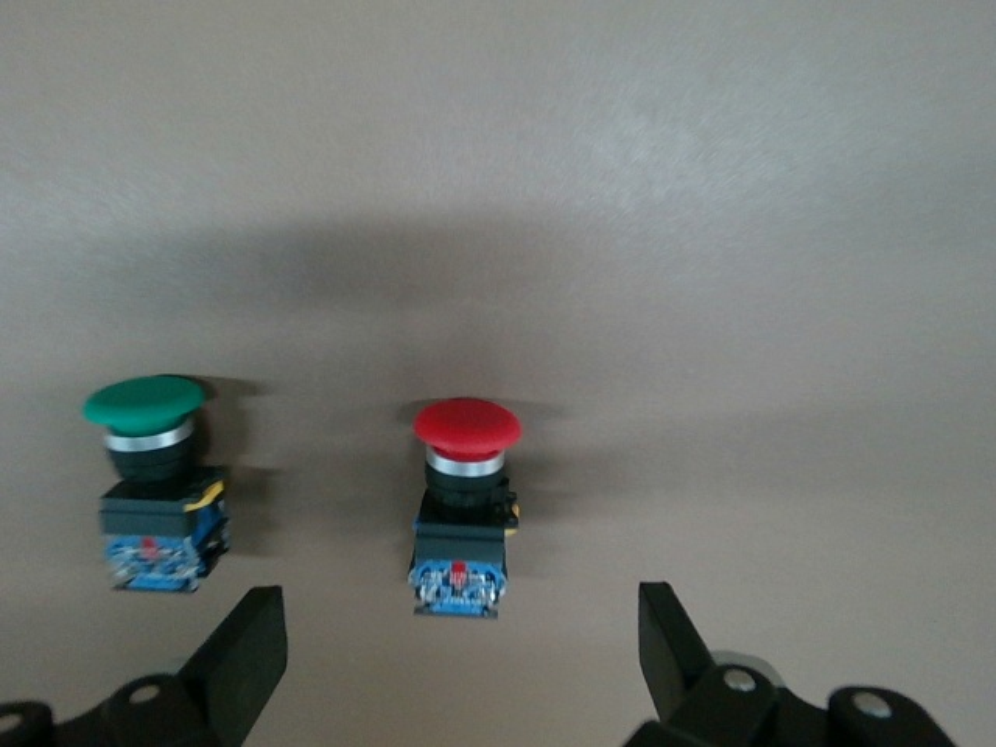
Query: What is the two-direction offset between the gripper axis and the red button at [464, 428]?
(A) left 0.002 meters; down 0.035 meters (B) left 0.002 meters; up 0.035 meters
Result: (B) left 0.002 meters; up 0.035 meters
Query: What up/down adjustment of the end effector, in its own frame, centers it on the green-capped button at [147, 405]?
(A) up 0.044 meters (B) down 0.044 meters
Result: (A) up 0.044 meters
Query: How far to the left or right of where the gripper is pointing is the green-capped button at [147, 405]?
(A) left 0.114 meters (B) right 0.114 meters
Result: (A) left 0.114 meters
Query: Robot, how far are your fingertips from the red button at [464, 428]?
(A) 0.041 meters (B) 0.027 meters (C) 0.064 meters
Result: (C) 0.064 meters
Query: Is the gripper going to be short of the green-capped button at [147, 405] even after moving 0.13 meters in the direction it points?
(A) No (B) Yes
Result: (A) No
